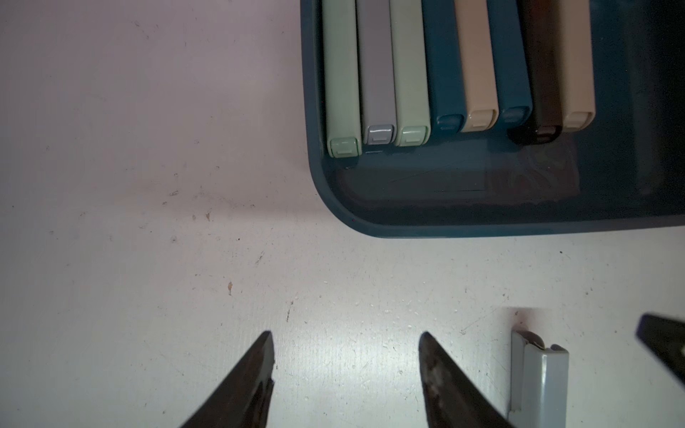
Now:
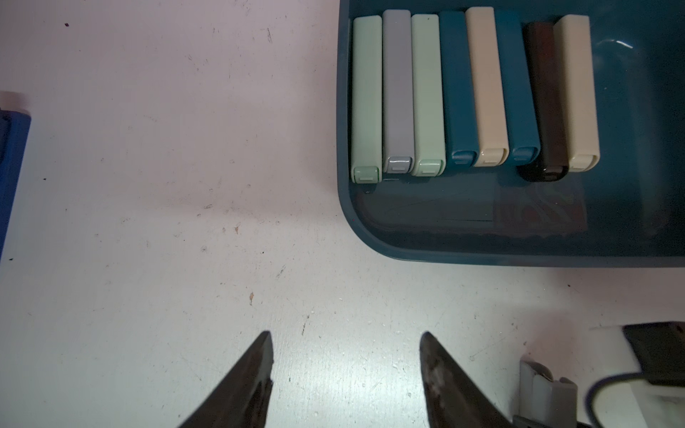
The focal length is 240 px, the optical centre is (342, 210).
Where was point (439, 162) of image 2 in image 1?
[423, 128]
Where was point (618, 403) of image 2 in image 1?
[608, 363]
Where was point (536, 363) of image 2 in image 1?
[528, 332]
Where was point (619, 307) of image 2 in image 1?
[610, 271]
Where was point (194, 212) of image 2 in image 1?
[159, 200]
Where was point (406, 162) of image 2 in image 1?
[387, 130]
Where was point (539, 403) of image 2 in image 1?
[530, 372]
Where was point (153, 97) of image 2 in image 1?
[99, 73]
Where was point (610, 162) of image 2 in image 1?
[605, 119]
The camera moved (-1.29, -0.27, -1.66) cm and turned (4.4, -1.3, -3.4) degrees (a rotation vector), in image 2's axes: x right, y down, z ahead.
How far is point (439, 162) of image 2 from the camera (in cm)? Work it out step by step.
Match in image 1: (423, 128)
Lens distortion: small
Without the rotation = (423, 128) rotated by (-4.4, 1.3, 3.4) degrees = (431, 153)
Disparity in y = 153 - 162 = -9 px, too small to triangulate
Depth by eye ≈ 21.7 cm
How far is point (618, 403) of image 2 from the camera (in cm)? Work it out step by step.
Match in image 1: (608, 363)
Lens distortion: small, but non-square pixels can throw off triangulation
Depth by eye ≈ 22.8 cm
